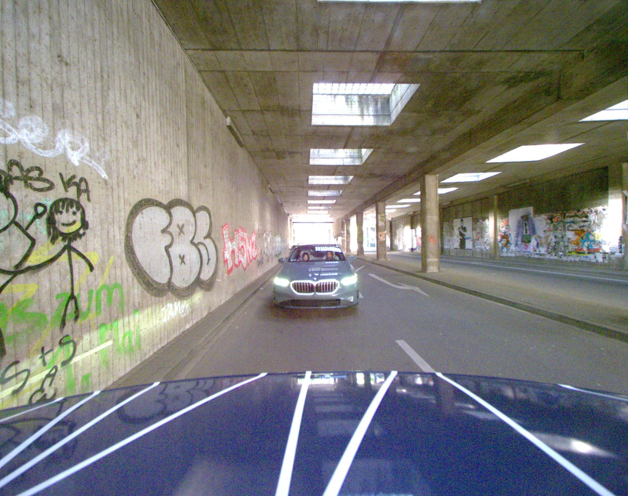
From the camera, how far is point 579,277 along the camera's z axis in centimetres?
1053

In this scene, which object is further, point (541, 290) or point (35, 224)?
point (541, 290)

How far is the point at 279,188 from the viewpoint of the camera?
596 inches

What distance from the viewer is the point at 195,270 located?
476 cm

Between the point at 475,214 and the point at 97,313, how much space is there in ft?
76.9

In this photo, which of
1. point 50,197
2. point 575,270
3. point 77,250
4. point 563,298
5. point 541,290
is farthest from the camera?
point 575,270

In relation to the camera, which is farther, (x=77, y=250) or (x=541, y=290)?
(x=541, y=290)

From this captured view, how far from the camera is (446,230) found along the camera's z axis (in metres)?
24.6

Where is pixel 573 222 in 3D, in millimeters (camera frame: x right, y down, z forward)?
(12939, -1275, 12919)

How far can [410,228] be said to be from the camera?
32.1 m

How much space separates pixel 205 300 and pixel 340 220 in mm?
32548

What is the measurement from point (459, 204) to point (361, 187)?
1174 cm

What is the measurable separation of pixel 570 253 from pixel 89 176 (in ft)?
61.1

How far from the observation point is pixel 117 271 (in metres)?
2.81

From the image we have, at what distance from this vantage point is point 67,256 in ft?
7.26

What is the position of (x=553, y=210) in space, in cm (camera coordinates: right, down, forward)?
(1286, -204, 1389)

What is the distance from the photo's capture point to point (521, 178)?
14.6 metres

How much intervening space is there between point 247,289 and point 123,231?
617cm

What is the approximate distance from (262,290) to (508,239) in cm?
1684

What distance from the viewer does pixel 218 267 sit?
6029 mm

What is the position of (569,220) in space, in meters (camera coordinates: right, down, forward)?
(12.92, -1.40, 13.09)

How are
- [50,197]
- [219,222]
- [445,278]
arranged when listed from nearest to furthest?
[50,197]
[219,222]
[445,278]
